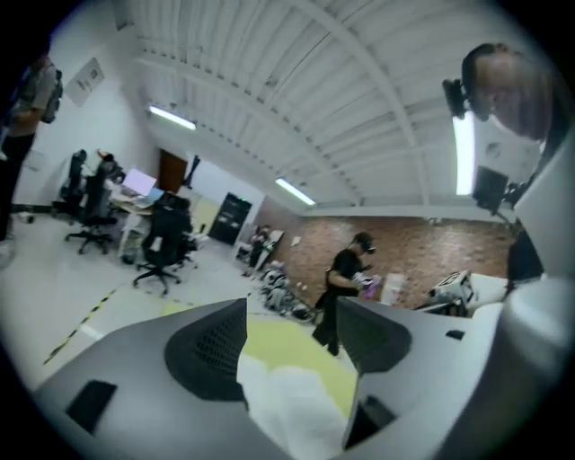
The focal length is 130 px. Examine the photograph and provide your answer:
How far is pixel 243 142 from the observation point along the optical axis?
2.76 metres

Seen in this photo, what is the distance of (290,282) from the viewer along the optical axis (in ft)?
13.02

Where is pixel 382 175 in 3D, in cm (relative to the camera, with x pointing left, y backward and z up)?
(-170.6, -214.6, 104.4)

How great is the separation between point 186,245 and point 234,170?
109.20 inches

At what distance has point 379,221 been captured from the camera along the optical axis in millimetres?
2609

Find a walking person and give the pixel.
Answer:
(346, 288)

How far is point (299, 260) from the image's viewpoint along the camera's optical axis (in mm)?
4101

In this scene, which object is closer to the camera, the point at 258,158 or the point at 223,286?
the point at 223,286

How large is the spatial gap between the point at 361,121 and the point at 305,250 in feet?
11.16

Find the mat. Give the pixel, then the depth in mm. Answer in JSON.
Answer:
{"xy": [292, 346], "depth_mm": 467}

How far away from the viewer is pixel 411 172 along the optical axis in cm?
171.4

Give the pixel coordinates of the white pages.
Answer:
[287, 405]

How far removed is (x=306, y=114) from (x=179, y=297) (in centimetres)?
308.8

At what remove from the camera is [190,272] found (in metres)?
2.19

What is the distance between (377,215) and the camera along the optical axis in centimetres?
266.6

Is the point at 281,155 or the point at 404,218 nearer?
the point at 404,218

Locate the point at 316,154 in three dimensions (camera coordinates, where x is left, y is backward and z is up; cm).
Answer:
(-47.4, -225.7, 139.6)

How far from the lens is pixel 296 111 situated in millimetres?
1644

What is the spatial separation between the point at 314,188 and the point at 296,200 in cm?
101.9

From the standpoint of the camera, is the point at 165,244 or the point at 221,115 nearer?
the point at 165,244
